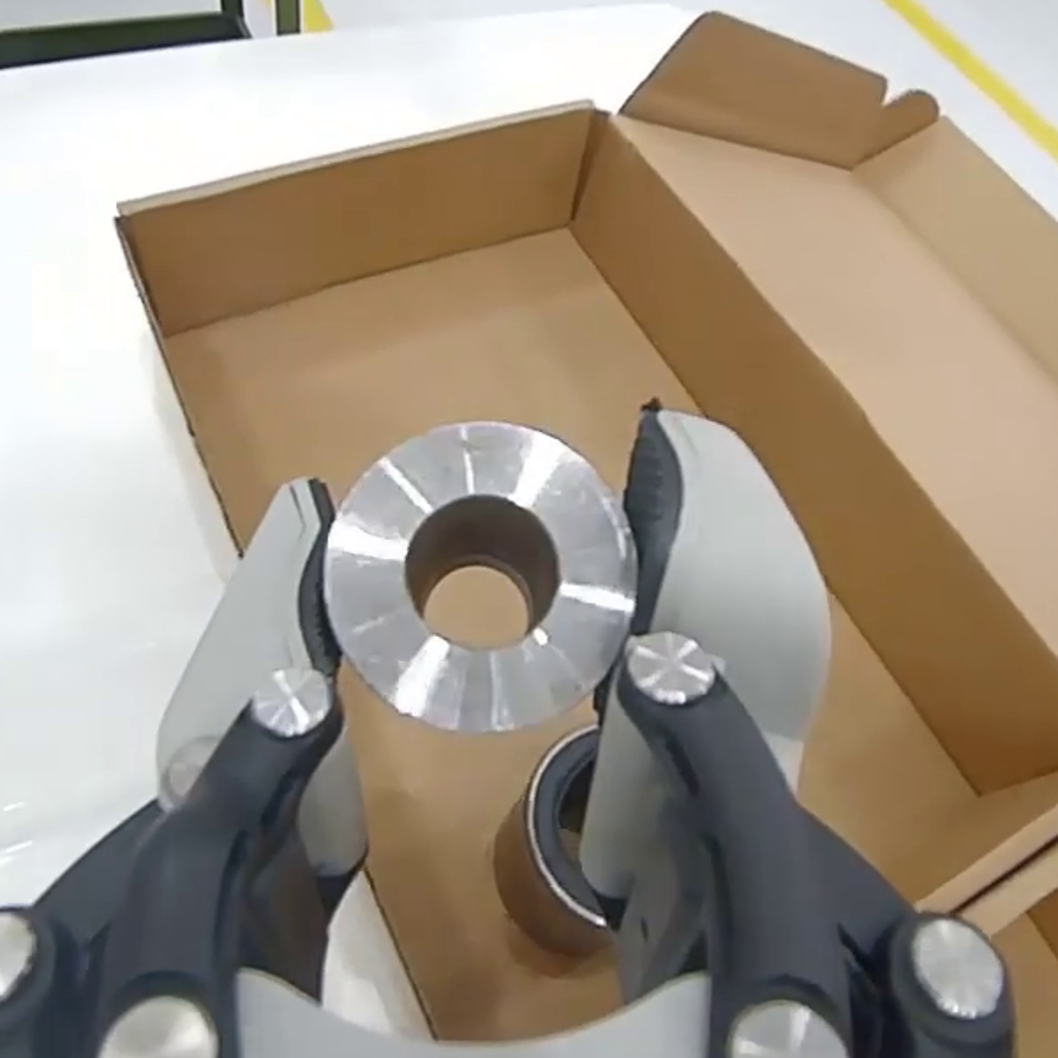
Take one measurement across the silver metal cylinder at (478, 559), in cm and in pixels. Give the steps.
Actual size ≈ 4.0 cm
Opposite edges: (478, 424), (478, 732)
Size in the image = 732 − 424 = 308 px
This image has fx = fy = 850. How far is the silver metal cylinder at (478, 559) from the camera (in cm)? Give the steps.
Distance = focal length × actual size / size in the image = 850 × 4.0 / 308 = 11.0 cm
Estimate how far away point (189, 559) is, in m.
0.31
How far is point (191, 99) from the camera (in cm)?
45.5
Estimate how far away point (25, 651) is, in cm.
28.7
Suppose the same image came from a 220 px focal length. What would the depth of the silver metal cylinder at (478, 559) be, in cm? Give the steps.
Distance = focal length × actual size / size in the image = 220 × 4.0 / 308 = 2.9 cm
